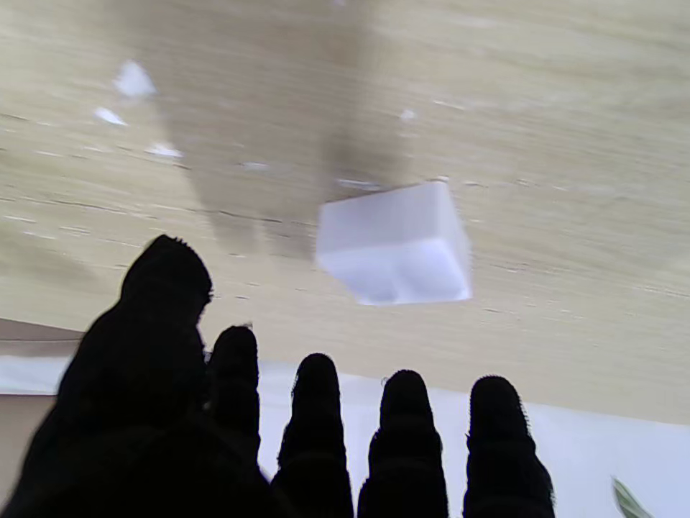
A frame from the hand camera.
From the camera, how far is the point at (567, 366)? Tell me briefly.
It's about 392 mm away.

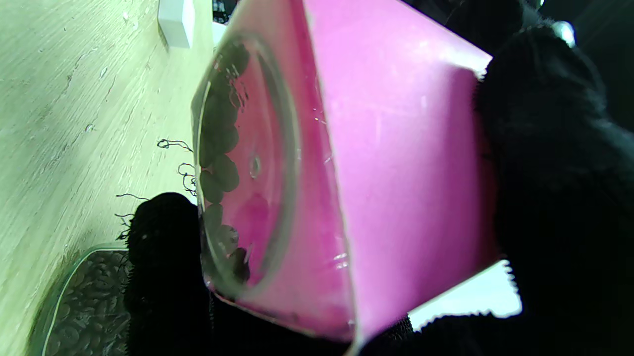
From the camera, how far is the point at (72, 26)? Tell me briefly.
It's about 167 mm away.

